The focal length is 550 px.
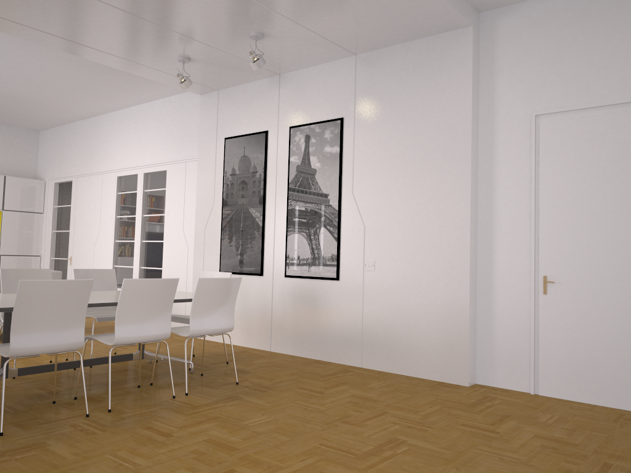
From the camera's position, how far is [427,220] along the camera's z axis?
5261mm

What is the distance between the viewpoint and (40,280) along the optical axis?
3.37 m

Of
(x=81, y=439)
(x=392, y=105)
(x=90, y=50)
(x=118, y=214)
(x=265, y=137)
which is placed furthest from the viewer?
(x=118, y=214)

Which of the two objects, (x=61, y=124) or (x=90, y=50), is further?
(x=61, y=124)

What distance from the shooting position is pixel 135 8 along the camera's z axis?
4950mm

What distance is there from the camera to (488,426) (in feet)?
12.2

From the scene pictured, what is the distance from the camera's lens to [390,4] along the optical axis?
474 centimetres

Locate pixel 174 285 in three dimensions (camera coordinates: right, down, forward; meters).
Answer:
(-1.08, 0.46, 4.19)

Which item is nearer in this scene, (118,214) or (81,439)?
(81,439)

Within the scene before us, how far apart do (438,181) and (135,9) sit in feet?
10.6

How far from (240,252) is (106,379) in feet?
8.10

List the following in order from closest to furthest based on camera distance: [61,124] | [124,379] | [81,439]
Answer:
1. [81,439]
2. [124,379]
3. [61,124]

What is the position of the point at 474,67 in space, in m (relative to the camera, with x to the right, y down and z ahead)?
(1.49, -1.48, 5.12)

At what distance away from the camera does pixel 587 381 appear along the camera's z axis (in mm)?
4424

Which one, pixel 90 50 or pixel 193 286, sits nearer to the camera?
pixel 90 50

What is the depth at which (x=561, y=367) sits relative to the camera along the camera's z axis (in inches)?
179

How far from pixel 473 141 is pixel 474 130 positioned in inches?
4.4

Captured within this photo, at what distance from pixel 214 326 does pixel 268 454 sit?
1633 mm

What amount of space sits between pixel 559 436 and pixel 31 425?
339 centimetres

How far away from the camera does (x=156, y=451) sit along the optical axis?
10.0ft

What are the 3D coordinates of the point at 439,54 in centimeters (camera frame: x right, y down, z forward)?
(120, -165, 530)

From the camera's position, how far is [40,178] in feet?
35.6

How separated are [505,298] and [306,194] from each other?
8.05ft
